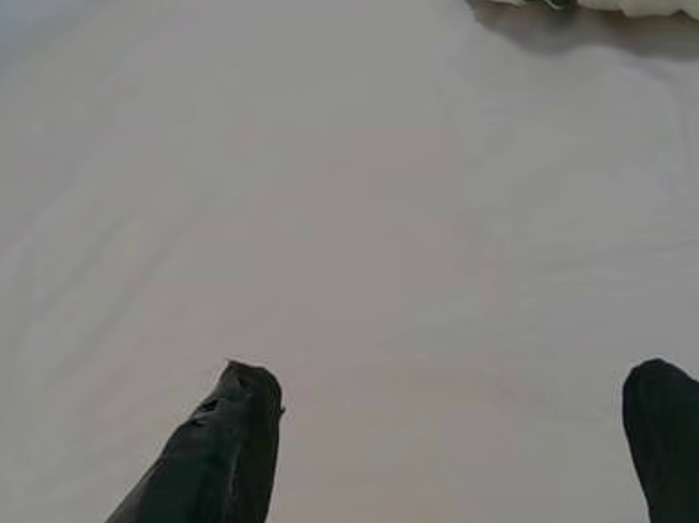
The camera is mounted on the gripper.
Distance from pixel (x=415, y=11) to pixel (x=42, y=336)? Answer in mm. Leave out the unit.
288

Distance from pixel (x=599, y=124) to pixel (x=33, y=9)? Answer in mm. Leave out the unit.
732

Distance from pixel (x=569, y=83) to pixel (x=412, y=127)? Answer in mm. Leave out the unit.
79

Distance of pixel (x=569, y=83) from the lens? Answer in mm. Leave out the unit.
345

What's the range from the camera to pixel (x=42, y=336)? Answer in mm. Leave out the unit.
389

